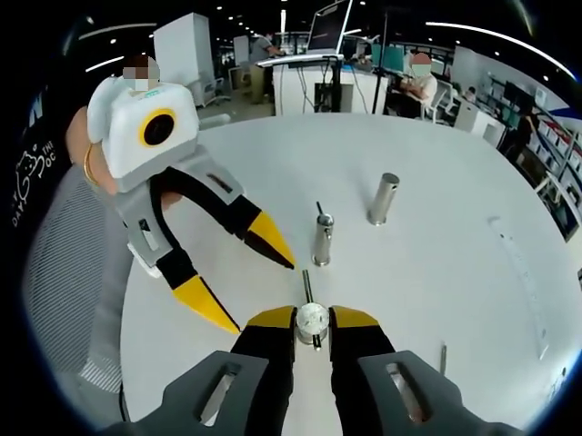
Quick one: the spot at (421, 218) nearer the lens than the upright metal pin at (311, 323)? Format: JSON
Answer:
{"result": false}
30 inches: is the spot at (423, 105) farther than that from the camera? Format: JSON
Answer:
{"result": true}
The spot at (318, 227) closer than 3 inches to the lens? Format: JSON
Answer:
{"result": false}
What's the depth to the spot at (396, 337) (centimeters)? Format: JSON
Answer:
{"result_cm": 13.9}
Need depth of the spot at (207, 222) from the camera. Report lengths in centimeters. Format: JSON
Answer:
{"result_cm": 23.1}
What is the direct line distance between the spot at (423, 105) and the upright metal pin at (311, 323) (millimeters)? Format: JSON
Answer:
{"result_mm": 2420}
